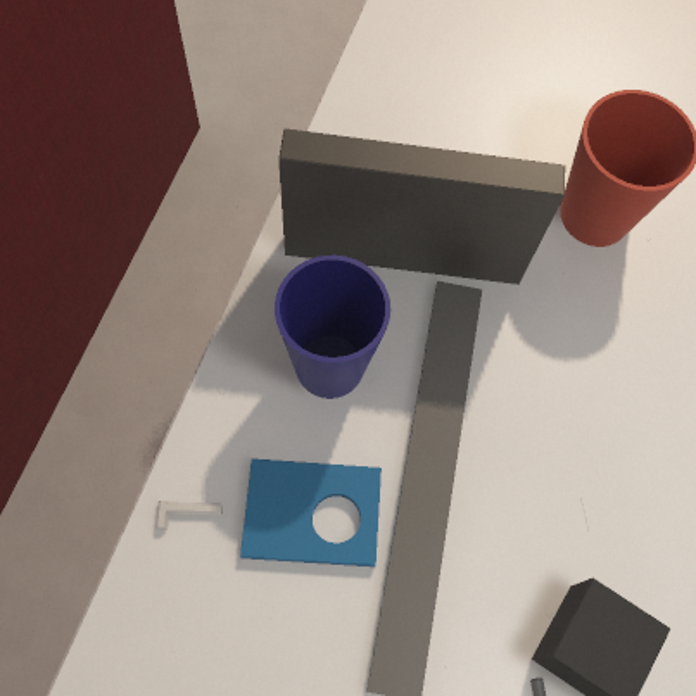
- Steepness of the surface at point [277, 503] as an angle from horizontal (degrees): 0
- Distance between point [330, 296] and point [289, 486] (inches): 5
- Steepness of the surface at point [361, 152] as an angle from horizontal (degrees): 0
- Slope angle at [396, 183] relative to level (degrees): 90
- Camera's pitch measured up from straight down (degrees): 20
